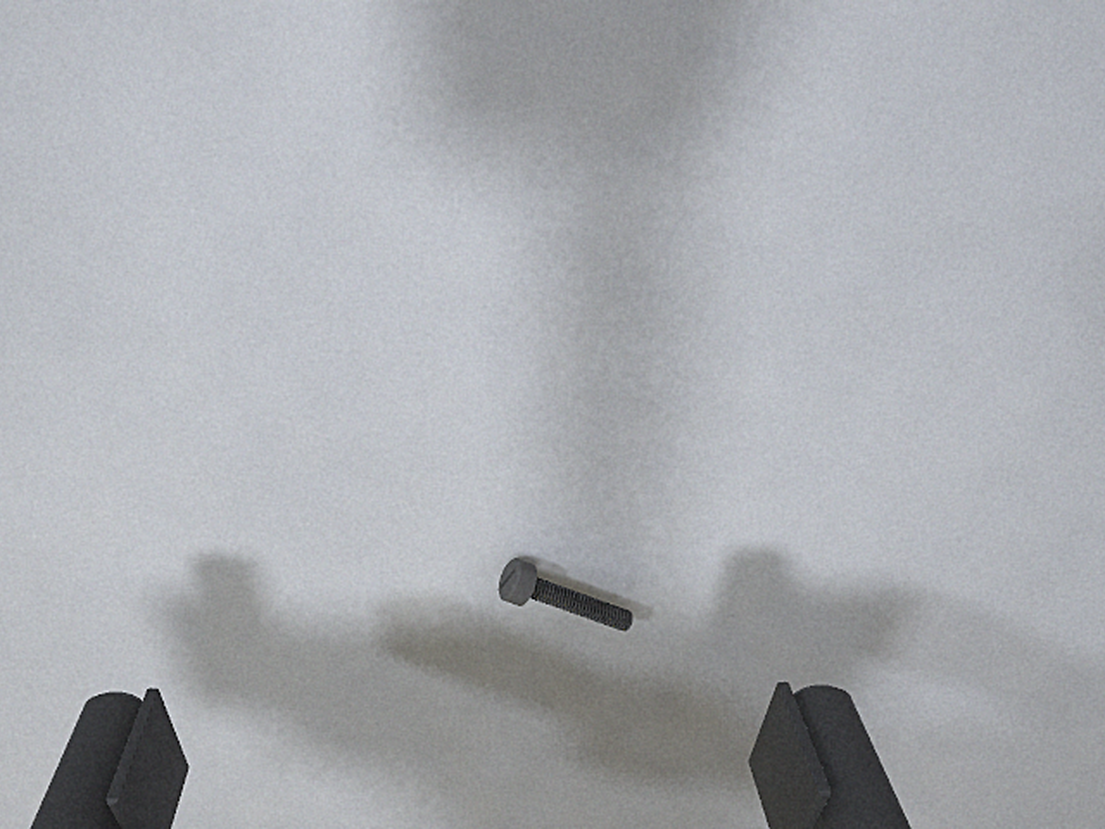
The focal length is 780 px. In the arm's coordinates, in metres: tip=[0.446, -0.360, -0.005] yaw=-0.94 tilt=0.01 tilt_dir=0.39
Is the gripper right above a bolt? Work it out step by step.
Bolt: at (527, 584)
Spot straight below the gripper: (467, 547)
Gap right in the picture ≈ 0.010 m
Gap up in the picture ≈ -0.003 m
Picture right, in the arm's axes = (cos(yaw), sin(yaw)) = (cos(-0.94), sin(-0.94)) = (0.590, -0.808)
Picture up, in the arm's axes = (-sin(yaw), cos(yaw)) = (0.808, 0.590)
Move = gap right * picture right + gap up * picture up = 0.010 * (0.590, -0.808) + (-0.003) * (0.808, 0.590) = (0.003, -0.010) m
Target = tip + move = (0.446, -0.360) + (0.003, -0.010) = (0.449, -0.370) m
Length of the move = sqrt(0.003^2 + (-0.010)^2) = 0.010 m
Lined up (within 0.02 m)? 0.010 < 0.02, so yes
